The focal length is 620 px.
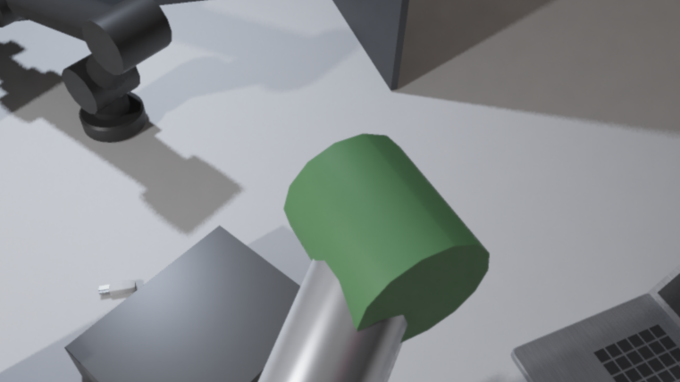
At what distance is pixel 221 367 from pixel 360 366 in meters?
0.455

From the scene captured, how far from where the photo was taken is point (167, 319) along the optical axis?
764 mm

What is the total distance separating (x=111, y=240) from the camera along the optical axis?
36.87 inches

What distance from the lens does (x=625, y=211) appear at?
1.016m

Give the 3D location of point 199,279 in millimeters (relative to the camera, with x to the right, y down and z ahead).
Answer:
(-183, 116, 805)

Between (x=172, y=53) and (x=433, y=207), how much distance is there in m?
1.058

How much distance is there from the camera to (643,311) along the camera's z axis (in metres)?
0.877

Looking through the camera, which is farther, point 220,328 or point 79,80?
point 79,80

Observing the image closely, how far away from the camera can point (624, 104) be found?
1200 mm

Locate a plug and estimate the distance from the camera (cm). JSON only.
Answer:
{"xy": [118, 287], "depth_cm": 86.7}

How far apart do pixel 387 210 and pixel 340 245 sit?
0.100 ft

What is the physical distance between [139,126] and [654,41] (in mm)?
1080

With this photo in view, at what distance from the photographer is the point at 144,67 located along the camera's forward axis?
1224 millimetres

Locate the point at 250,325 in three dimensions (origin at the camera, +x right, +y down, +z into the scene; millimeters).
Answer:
(-111, 166, 763)

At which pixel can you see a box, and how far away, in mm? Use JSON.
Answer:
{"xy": [189, 336], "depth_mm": 750}

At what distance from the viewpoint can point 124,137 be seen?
107.5 cm

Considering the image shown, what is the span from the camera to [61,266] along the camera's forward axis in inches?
35.49

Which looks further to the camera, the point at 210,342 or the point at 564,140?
the point at 564,140
